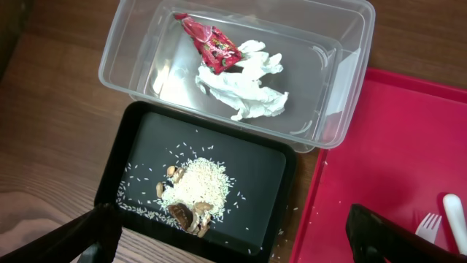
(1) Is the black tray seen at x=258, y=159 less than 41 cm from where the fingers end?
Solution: yep
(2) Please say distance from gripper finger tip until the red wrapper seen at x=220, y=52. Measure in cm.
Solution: 31.2 cm
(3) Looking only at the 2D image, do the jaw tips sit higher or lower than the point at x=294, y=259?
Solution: higher
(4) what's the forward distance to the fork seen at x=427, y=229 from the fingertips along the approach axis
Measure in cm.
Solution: 16.8 cm
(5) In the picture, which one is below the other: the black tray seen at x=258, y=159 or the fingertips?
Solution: the fingertips
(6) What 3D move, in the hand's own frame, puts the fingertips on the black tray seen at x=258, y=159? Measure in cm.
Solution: 3.9 cm right, 13.0 cm down and 24.5 cm forward
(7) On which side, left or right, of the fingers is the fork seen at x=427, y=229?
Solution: right
